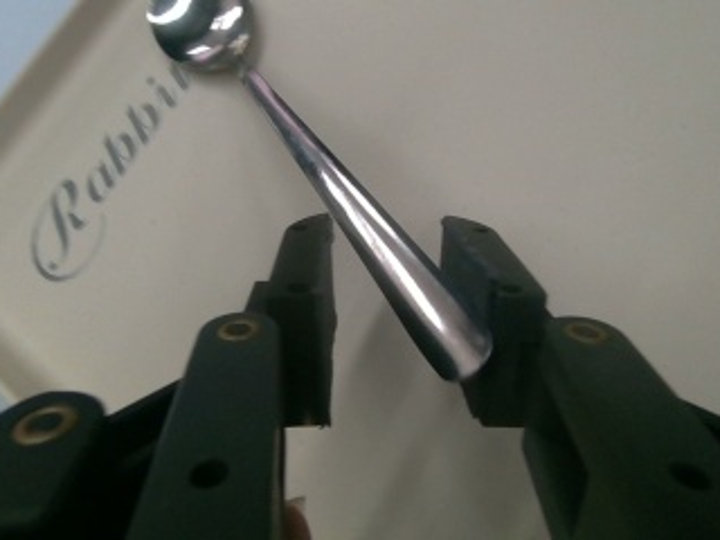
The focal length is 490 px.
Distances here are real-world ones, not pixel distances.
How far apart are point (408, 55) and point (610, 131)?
63 mm

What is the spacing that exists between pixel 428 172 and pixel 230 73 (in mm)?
81

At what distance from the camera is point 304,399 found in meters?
0.083

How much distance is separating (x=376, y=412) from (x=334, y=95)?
0.097 metres

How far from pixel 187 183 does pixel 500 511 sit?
13.0 cm

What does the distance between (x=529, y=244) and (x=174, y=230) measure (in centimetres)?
10.7

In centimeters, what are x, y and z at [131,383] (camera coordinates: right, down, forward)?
(-6.8, 3.4, 14.2)

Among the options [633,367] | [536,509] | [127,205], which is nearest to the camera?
[633,367]

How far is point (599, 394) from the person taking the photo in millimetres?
63

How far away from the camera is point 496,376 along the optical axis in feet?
0.269

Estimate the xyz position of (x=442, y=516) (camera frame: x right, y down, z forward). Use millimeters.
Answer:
(19, 58, 114)

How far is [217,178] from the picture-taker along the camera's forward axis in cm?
15.6

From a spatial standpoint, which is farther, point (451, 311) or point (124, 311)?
point (124, 311)

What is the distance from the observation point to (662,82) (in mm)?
131

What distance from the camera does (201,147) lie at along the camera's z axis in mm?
161

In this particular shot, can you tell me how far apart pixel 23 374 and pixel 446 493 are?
0.131 meters

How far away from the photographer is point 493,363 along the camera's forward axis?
0.082 meters

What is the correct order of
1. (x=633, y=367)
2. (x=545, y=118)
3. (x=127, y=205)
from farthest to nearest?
(x=127, y=205), (x=545, y=118), (x=633, y=367)

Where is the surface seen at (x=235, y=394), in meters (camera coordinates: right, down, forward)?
(-0.016, 0.016, 0.063)

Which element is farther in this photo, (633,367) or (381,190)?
(381,190)

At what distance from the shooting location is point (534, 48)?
14.1cm

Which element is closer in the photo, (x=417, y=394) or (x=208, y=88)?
(x=417, y=394)

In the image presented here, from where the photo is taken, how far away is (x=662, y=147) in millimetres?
126
